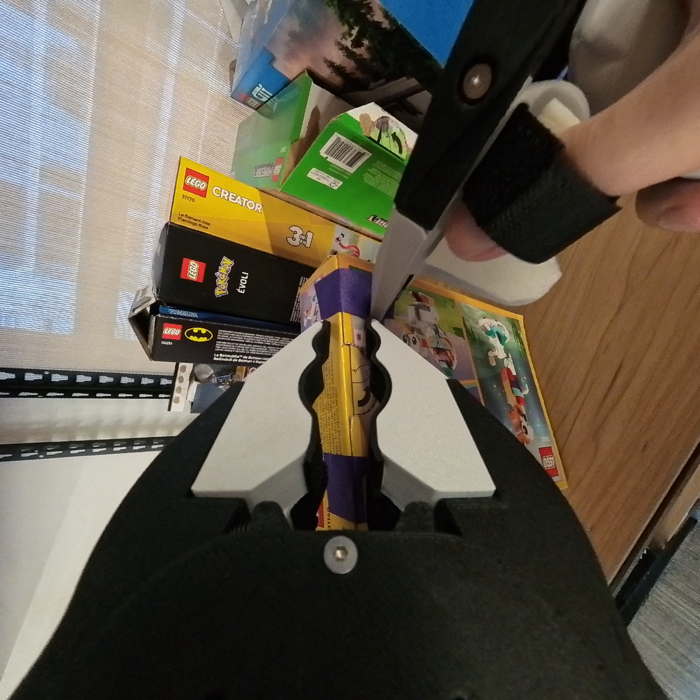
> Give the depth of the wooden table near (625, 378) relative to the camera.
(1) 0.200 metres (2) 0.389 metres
1
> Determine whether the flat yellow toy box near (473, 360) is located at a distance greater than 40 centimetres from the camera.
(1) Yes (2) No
2
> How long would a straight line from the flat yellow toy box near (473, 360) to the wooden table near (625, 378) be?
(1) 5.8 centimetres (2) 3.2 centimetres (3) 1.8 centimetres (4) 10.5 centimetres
4
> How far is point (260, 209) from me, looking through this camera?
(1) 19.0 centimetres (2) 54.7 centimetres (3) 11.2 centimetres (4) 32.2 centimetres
4
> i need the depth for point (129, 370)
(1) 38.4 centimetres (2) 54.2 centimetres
2
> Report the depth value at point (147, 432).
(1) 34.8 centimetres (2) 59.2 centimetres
2
